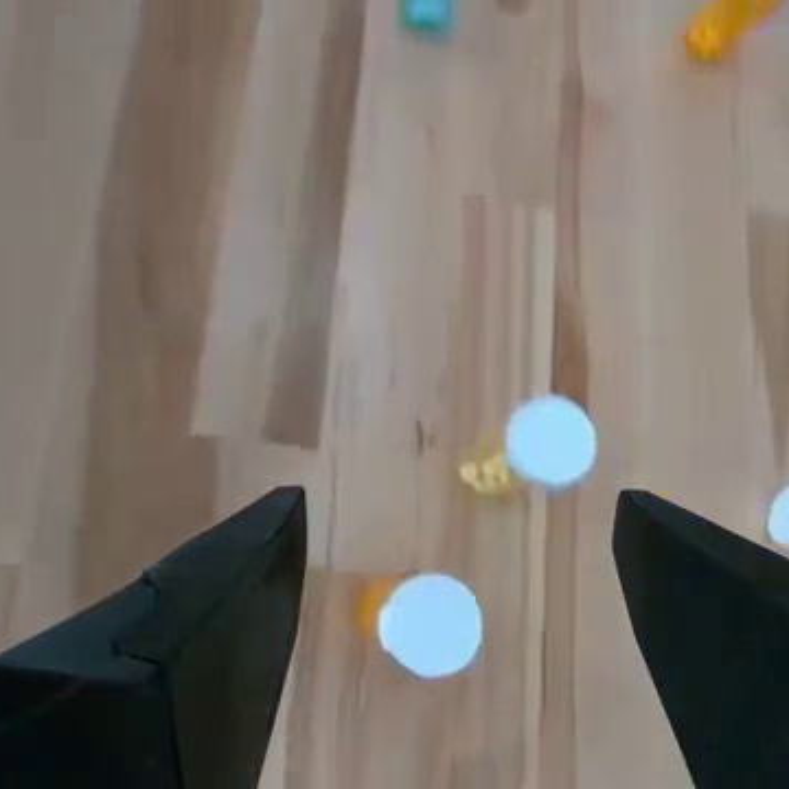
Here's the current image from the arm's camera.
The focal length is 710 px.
**Question:** Using the usual image convention with the origin at the top-left corner, which has a smaller row index: the orange bottle at (704, 36) or the white cap at (432, 614)? Answer in JSON.
**Answer:** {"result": "the orange bottle"}

**Question:** Pulled directly away from the camera, would the white cap at (432, 614) lead the way ahead of the orange bottle at (704, 36)? Answer in JSON.
**Answer:** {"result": "no"}

**Question:** Suppose the lens is sharp at the distance of the orange bottle at (704, 36). Is the white cap at (432, 614) blurry from being behind the focus or in front of the focus? Answer in JSON.
**Answer:** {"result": "in front of the focus"}

**Question:** Which is horizontally closer to the image's right edge, the white cap at (432, 614) or the orange bottle at (704, 36)? Answer in JSON.
**Answer:** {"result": "the orange bottle"}

**Question:** Counting objects from the left edge of the photo, would the orange bottle at (704, 36) be counted before the white cap at (432, 614)? Answer in JSON.
**Answer:** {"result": "no"}

